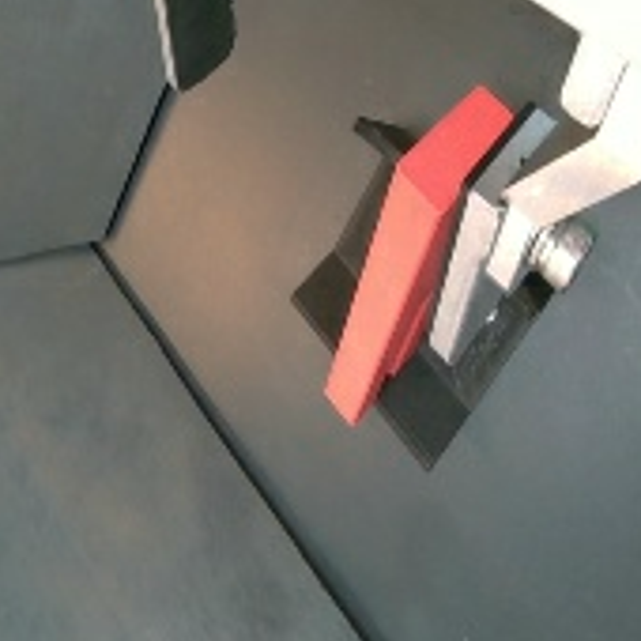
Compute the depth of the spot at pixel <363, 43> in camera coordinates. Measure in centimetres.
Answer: Approximately 38.2 cm.
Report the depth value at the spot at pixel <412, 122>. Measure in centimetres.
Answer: Approximately 37.5 cm.
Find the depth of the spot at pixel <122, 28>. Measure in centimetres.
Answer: Approximately 42.3 cm.
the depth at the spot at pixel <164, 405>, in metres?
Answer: Approximately 0.466 m.
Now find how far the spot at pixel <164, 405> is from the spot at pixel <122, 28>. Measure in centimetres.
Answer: Approximately 22.0 cm.
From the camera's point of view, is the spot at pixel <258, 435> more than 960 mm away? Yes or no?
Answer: No.
